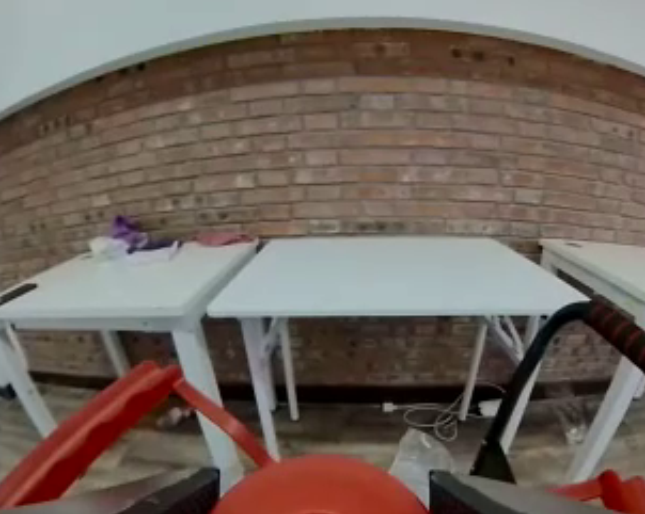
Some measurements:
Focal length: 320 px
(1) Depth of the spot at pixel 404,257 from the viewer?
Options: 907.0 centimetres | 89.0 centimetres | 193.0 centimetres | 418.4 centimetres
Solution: 89.0 centimetres
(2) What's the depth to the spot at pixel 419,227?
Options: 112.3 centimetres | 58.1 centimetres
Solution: 112.3 centimetres
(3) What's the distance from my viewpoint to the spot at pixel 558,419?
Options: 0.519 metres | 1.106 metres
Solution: 1.106 metres
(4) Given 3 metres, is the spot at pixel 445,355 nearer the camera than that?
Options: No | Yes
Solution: Yes
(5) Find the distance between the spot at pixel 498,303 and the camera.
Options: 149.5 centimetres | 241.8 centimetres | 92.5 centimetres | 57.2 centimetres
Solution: 57.2 centimetres
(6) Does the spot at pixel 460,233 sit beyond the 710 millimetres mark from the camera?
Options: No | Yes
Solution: Yes
